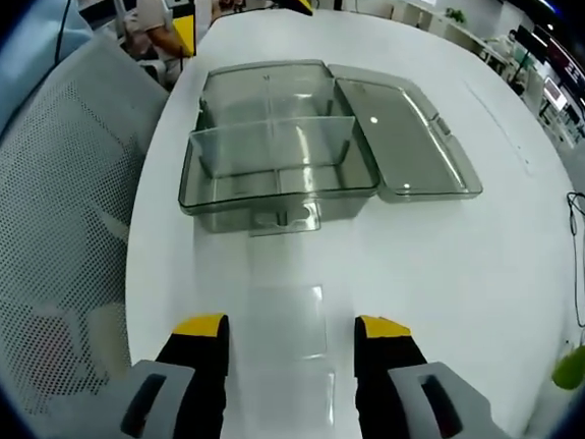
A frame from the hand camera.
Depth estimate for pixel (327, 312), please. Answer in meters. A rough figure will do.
0.13

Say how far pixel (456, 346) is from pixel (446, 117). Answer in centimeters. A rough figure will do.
28

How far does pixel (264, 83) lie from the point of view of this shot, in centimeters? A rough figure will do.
19

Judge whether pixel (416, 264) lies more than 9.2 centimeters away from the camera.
yes

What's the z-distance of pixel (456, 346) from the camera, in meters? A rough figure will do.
0.11

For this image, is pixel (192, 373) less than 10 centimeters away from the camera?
yes

